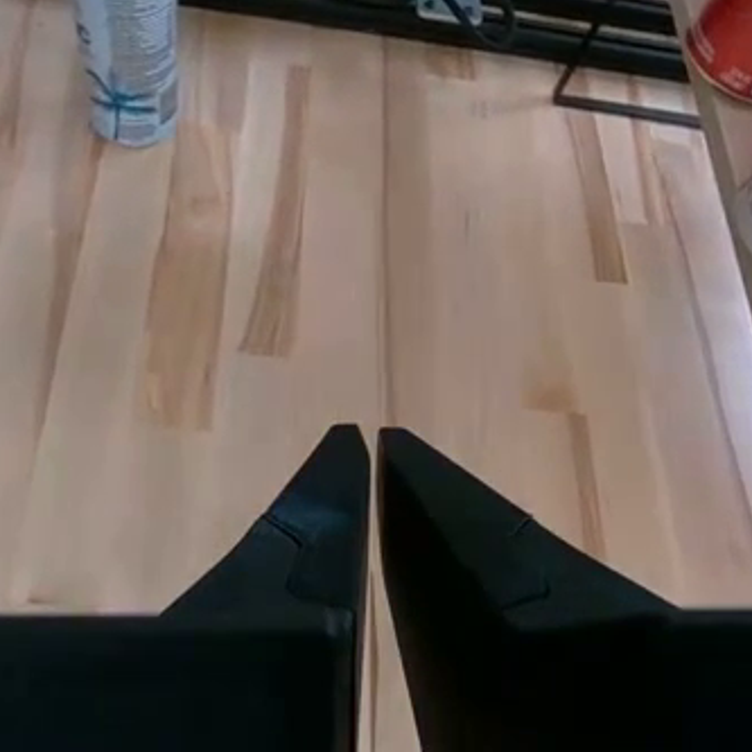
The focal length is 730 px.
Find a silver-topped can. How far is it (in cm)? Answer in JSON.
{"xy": [147, 16], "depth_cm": 38.5}
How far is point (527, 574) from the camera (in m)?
0.063
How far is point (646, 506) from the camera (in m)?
0.415
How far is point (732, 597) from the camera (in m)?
0.398
